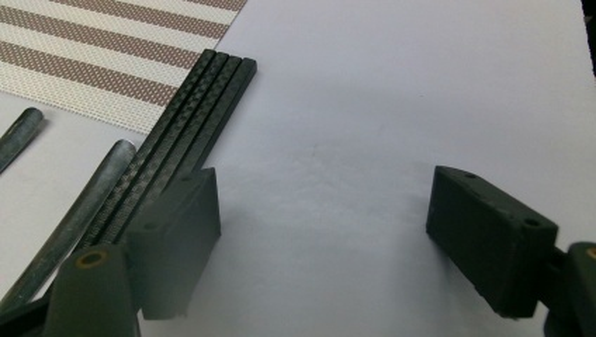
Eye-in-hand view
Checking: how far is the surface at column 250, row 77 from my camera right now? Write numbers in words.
five inches
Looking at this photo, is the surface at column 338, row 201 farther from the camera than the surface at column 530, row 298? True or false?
true
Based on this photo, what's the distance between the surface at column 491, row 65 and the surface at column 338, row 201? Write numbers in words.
four inches
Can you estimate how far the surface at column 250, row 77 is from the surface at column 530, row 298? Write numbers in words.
five inches
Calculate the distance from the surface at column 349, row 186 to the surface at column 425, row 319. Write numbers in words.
two inches
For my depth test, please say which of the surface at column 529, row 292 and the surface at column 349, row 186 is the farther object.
the surface at column 349, row 186
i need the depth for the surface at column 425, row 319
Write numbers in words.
four inches
